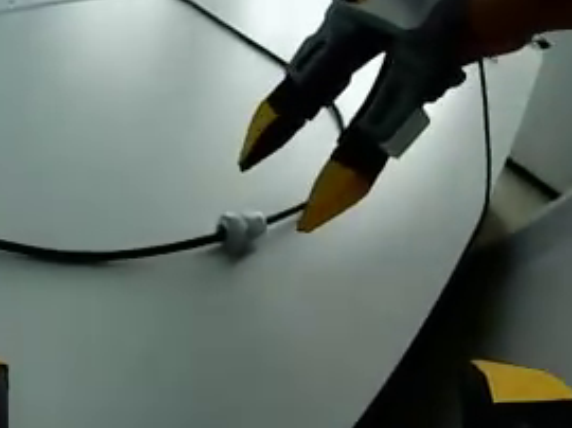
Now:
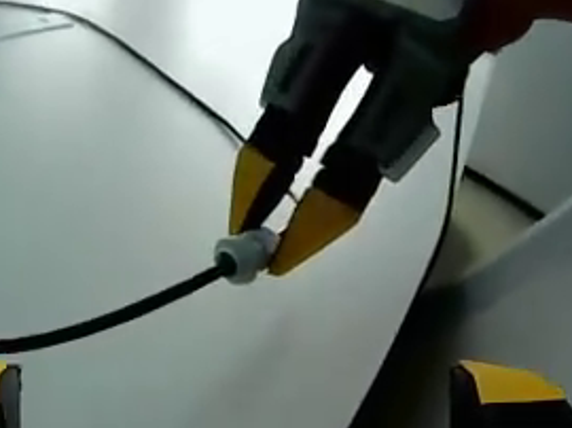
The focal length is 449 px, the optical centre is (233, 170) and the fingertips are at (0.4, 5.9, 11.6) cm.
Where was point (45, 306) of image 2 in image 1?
[120, 221]
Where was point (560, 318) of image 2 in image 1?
out of view
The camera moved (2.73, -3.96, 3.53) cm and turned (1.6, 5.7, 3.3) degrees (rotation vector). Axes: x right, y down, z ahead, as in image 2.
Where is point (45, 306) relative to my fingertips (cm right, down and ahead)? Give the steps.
Same point in image 1: (120, 221)
Lens distortion: too large to triangulate
Depth ~ 24.9 cm
Right of the camera ~ -11.6 cm
Down from the camera ~ 8.3 cm
Offset = (right, down, depth) - fingertips = (-11.6, 8.3, 24.9) - (0.4, 5.9, 11.6) = (-12.0, 2.4, 13.3) cm
Would closing now pinch that exact spot? no
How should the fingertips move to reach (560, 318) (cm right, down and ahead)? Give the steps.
Same point in image 1: out of view, so can't triangulate
Depth ~ 24.3 cm
Right of the camera ~ 23.1 cm
Down from the camera ~ 10.5 cm
Offset = (right, down, depth) - fingertips = (23.1, 10.5, 24.3) - (0.4, 5.9, 11.6) = (22.7, 4.6, 12.7) cm
Would closing now pinch that exact spot? no
